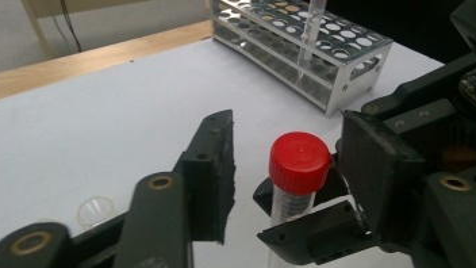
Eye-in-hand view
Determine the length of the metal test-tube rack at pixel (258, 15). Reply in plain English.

The span of the metal test-tube rack at pixel (258, 15) along its longest direction is 0.255 meters.

